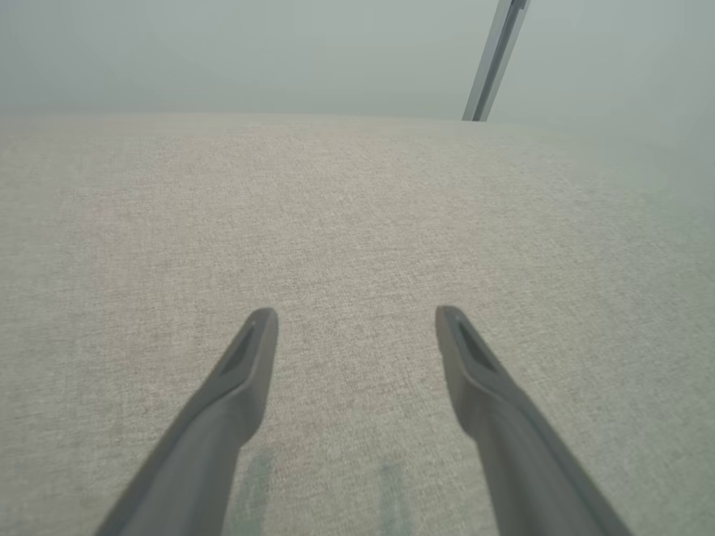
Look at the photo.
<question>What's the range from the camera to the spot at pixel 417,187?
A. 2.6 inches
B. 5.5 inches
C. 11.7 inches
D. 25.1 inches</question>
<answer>C</answer>
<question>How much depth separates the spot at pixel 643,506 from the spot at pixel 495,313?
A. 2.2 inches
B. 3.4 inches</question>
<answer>A</answer>
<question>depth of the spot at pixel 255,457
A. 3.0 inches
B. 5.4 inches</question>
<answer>B</answer>
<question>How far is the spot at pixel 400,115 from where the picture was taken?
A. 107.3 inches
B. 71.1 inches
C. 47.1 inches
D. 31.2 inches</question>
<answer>D</answer>
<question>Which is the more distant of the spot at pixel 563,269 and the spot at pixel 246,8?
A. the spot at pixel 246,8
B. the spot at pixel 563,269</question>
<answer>A</answer>
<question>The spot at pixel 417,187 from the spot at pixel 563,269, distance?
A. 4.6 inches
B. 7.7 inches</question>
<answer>A</answer>
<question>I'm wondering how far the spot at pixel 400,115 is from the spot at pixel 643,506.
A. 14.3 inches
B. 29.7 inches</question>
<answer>B</answer>
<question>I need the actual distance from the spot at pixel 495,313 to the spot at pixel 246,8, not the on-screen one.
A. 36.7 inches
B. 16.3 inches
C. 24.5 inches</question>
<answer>C</answer>
